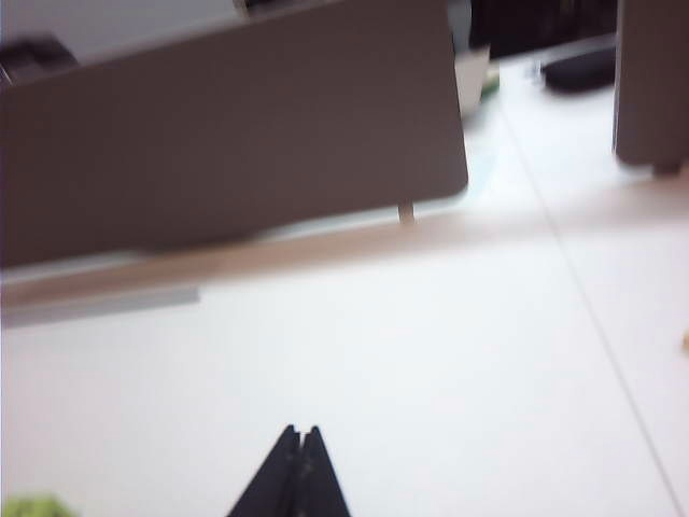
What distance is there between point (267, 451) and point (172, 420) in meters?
0.135

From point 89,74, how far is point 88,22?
172.7cm

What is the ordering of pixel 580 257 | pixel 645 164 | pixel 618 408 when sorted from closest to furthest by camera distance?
pixel 618 408, pixel 580 257, pixel 645 164

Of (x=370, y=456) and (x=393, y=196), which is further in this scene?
(x=393, y=196)

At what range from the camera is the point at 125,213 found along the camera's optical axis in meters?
0.802

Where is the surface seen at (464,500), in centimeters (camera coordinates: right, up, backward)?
(9.3, -20.0, -40.4)

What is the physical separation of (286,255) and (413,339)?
0.975 ft

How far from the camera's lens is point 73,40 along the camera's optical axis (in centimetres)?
207.8

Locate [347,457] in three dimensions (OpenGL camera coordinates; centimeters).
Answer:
(-0.3, -18.9, -46.3)

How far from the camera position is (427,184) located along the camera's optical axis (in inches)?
28.79

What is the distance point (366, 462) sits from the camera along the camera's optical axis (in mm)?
453

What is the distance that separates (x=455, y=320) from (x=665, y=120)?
40.0cm

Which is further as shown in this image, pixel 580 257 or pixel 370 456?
pixel 580 257

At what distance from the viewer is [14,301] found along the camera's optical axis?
889 mm

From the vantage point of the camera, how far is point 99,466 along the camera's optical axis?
1.733 feet

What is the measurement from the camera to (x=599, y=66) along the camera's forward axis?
0.994m

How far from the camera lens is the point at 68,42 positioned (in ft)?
6.843

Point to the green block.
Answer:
(36,506)
